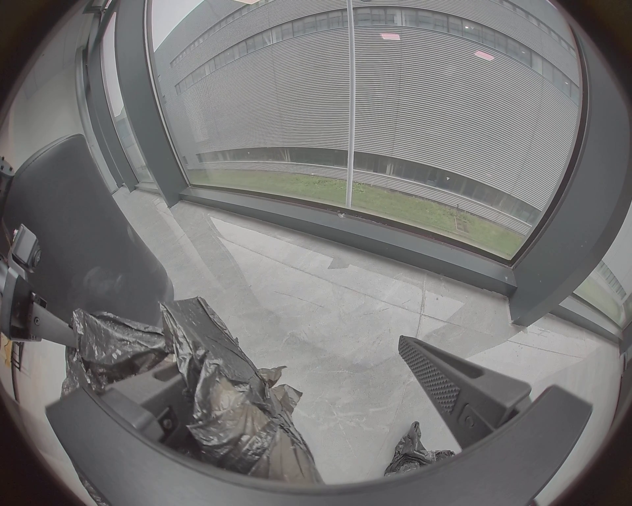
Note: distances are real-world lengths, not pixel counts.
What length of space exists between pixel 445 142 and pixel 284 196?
0.456 m

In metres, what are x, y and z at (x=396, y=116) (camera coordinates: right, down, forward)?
(0.154, -0.262, 0.253)

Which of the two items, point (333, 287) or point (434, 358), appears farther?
point (333, 287)

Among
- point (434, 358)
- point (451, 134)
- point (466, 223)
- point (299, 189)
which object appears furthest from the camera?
point (299, 189)

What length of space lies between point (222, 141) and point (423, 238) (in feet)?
2.293

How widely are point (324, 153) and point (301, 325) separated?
0.393 m

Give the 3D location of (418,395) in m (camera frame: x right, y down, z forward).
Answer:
(0.178, 0.246, 0.216)

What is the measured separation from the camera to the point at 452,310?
31.6cm

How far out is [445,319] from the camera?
1.001 feet

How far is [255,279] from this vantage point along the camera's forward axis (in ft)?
1.322

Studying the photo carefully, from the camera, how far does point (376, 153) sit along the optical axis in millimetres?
323

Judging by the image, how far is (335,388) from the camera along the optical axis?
0.795 feet

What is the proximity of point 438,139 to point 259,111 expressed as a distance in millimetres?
431

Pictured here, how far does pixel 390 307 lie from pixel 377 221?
224 millimetres

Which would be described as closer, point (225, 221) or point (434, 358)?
point (434, 358)

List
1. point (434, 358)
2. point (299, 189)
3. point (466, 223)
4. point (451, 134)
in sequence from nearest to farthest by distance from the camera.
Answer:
1. point (434, 358)
2. point (451, 134)
3. point (466, 223)
4. point (299, 189)

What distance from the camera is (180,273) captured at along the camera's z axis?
422 millimetres

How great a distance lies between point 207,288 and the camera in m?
0.389

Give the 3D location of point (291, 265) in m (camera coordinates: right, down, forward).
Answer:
(-0.061, 0.029, 0.426)

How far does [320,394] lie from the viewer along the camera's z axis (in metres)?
0.236

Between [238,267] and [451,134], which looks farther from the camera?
[238,267]

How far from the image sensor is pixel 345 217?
1.511ft

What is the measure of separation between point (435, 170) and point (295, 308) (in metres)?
0.413
